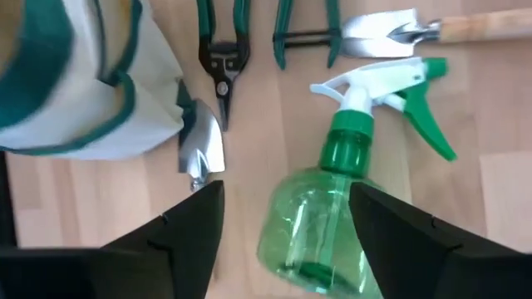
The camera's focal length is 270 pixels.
(1) What is the fingertip distance to the trowel at pixel (202,160)? Roughly is fine.
Solution: 15 cm
